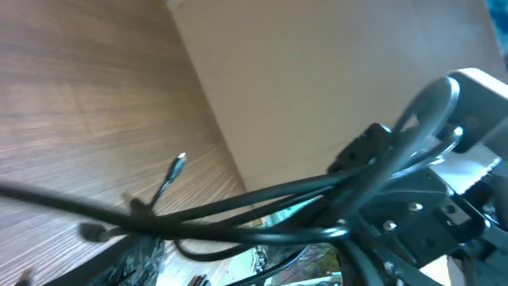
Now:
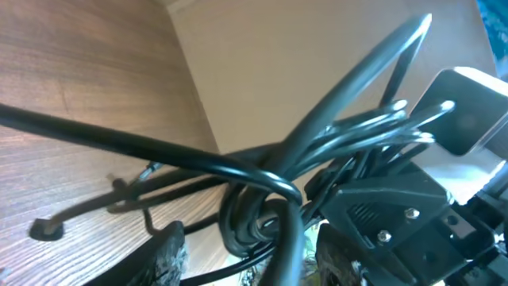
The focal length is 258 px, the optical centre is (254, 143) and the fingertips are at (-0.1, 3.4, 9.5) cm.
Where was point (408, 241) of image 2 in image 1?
[410, 228]
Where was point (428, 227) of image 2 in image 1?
[428, 216]
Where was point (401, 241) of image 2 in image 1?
[404, 228]
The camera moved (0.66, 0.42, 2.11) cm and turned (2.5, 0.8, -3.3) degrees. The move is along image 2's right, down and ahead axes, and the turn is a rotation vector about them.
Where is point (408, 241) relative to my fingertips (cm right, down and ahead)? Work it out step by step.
Match in image 1: (410, 228)
Lens distortion: small
Corrected for the turn = (410, 228) rotated by (-2.5, -0.8, 3.3) degrees = (402, 249)
Shift in y = 249 − 241 = 8 px, too small to triangulate
Estimated depth ≈ 16.5 cm
Right of the camera ≈ 10.0 cm
Down from the camera ≈ 6.3 cm
Offset = (right, down, depth) − fingertips = (10.0, 6.3, 16.5) − (-0.1, 3.4, 9.5) = (10.1, 2.9, 7.0) cm
Would the fingertips close on that exact spot? no
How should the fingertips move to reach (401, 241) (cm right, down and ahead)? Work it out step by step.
Match in image 1: (404, 228)
Lens distortion: small
Corrected for the turn = (404, 228) rotated by (-2.5, -0.8, 3.3) degrees = (396, 248)
Shift in y = 248 − 241 = 7 px, too small to triangulate
Estimated depth ≈ 16.1 cm
Right of the camera ≈ 9.3 cm
Down from the camera ≈ 6.2 cm
Offset = (right, down, depth) − fingertips = (9.3, 6.2, 16.1) − (-0.1, 3.4, 9.5) = (9.4, 2.8, 6.6) cm
Would the fingertips close on that exact spot? no
